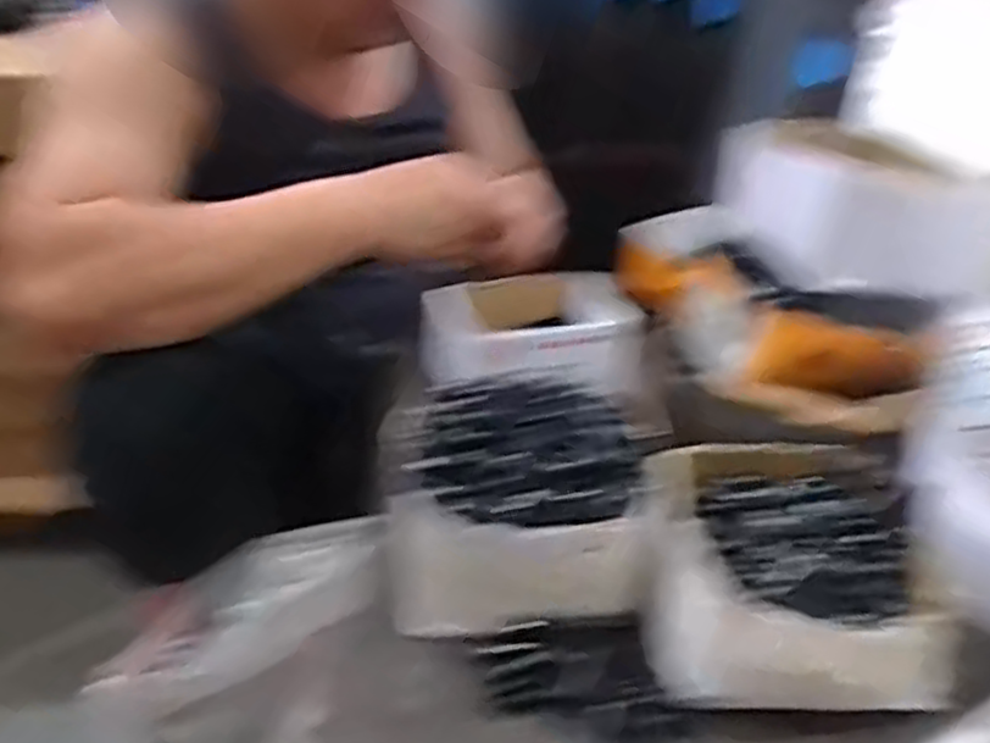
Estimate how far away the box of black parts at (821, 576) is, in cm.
51.3
